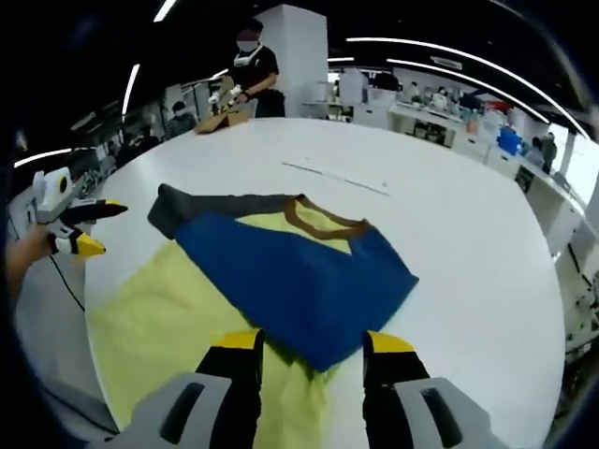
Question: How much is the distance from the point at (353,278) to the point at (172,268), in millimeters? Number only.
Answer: 230

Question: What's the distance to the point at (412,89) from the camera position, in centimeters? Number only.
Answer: 347.2

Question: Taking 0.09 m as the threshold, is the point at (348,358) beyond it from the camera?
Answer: Yes.

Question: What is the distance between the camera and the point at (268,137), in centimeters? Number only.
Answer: 69.6

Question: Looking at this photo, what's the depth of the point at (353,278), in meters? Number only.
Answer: 0.211

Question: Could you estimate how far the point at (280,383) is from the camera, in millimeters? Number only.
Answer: 129

